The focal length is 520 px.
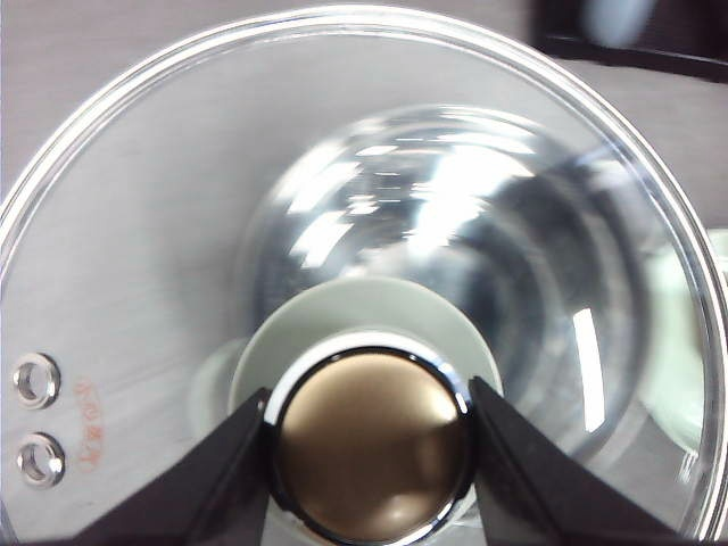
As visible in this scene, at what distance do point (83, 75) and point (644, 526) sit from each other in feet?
1.78

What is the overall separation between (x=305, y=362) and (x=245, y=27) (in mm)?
108

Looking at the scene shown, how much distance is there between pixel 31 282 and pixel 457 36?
16.04 inches

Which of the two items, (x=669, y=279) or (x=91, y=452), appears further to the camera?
(x=91, y=452)

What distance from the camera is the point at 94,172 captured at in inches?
17.56

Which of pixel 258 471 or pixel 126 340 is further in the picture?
pixel 126 340

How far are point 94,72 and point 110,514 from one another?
19.75 inches

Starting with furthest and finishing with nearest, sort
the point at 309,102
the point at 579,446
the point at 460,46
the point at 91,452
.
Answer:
the point at 309,102 > the point at 91,452 > the point at 579,446 > the point at 460,46

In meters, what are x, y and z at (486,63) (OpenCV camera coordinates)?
(0.035, -0.068, 0.168)

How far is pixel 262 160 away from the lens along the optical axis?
0.46m

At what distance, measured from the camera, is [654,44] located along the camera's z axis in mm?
500

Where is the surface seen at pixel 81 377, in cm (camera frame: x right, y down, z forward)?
(-23.1, 8.2, 40.4)

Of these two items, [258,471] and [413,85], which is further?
[413,85]

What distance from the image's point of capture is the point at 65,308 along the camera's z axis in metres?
0.42

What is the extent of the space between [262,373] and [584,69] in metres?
0.50

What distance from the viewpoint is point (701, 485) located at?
0.556 feet

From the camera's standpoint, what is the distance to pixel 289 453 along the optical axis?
0.333ft

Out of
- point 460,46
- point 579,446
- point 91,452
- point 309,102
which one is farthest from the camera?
point 309,102

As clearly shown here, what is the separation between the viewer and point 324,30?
16.2cm

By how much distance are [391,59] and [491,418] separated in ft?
1.49

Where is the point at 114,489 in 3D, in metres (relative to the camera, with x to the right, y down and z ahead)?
(-0.197, 0.162, 0.387)

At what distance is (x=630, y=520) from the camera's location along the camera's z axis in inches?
2.79

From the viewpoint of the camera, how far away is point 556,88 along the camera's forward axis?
16.6 centimetres
